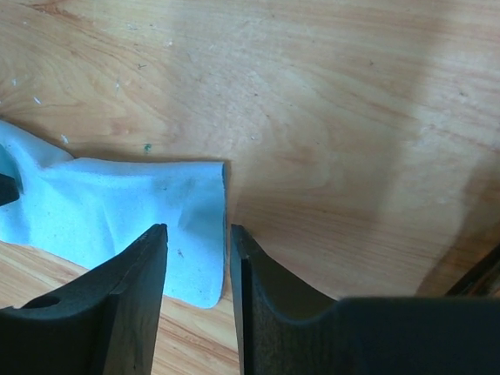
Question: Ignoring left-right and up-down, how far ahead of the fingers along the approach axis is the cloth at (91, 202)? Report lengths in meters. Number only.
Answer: 0.024

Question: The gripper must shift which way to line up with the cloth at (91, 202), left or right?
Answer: left

